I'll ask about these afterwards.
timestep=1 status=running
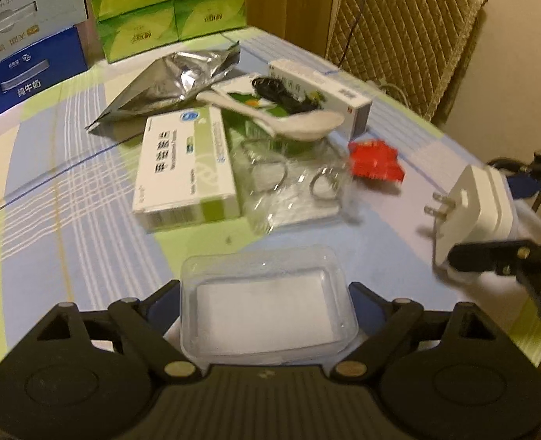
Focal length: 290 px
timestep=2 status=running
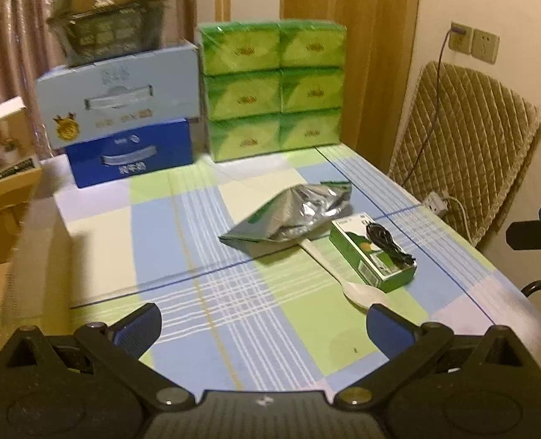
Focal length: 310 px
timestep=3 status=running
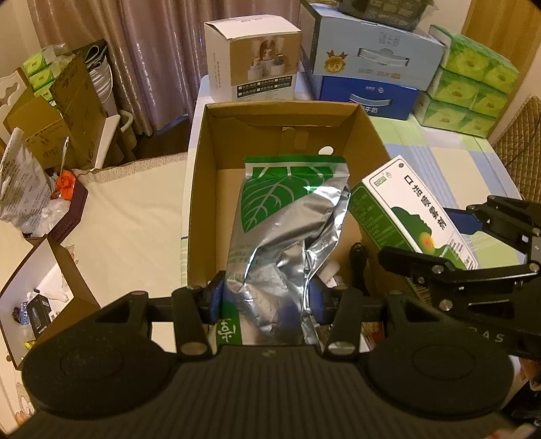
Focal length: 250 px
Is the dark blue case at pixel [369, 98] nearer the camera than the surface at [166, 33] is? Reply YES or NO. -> YES
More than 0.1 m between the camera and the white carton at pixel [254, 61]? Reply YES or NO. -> YES
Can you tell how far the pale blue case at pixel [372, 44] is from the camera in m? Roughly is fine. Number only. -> 0.35
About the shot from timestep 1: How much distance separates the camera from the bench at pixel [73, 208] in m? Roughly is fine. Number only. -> 0.21
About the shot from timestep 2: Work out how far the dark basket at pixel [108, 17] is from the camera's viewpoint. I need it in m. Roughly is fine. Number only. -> 0.35
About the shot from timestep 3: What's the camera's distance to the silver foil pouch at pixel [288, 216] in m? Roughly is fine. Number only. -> 0.13
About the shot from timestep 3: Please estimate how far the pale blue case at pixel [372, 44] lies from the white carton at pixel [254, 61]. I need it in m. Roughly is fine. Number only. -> 0.22
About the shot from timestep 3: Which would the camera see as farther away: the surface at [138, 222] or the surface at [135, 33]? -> surface at [135, 33]
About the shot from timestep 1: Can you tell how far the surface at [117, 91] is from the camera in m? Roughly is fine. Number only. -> 0.32
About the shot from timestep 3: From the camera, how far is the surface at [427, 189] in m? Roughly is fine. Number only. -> 0.16
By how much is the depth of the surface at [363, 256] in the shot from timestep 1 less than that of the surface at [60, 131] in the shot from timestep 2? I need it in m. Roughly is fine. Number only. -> 0.23
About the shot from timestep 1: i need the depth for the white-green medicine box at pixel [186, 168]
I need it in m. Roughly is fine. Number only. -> 0.20
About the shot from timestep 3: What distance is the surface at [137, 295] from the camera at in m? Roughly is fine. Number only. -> 0.09
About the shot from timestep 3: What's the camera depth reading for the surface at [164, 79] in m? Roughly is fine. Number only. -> 1.28
